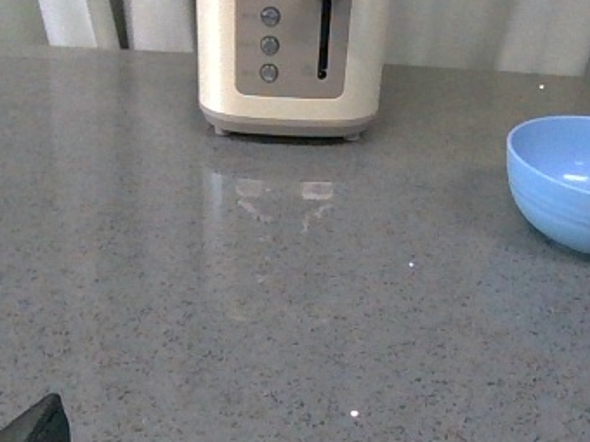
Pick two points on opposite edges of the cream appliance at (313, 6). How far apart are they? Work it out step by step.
Actual span: about 14.2 cm
Opposite edges: (197, 2), (388, 10)
Span in pixels = sqrt((388 - 197)^2 + (10 - 2)^2) = 191 px
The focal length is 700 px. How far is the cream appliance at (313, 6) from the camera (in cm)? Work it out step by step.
Distance from the camera = focal length * actual span / span in pixels = 700 * 14.2 / 191 = 52.0 cm
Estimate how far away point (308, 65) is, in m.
0.52
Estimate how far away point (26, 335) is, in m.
0.35
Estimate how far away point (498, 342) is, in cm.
35.7
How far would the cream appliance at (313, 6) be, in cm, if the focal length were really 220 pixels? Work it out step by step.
Distance from the camera = focal length * actual span / span in pixels = 220 * 14.2 / 191 = 16.4 cm
